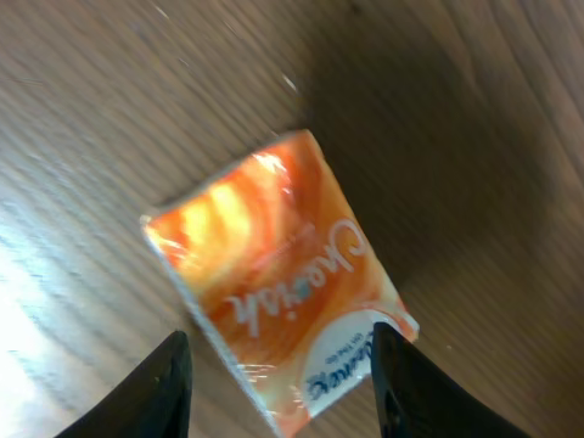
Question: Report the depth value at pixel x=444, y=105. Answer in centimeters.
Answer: 14.8 centimeters

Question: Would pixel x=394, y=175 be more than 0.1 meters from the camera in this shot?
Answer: Yes

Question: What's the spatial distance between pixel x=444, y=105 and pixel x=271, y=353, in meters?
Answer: 0.108 meters

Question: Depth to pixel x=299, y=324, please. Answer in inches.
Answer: 4.2 inches

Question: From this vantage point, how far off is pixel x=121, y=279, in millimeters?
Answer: 118 millimeters

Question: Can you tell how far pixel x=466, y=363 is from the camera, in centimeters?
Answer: 16.1 centimeters

